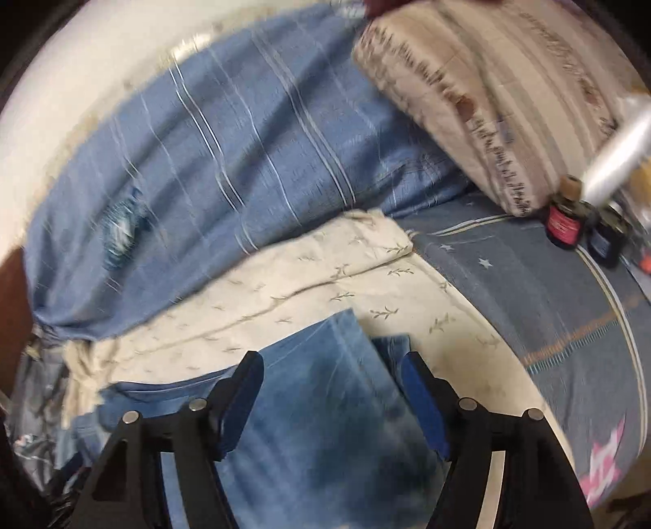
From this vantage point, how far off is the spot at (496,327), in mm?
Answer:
189 mm.
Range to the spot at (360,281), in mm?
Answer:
269 mm.
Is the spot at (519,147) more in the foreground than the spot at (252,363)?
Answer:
No.
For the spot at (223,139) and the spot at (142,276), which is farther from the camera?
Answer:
The spot at (142,276).
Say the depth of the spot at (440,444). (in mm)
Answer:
66 mm.
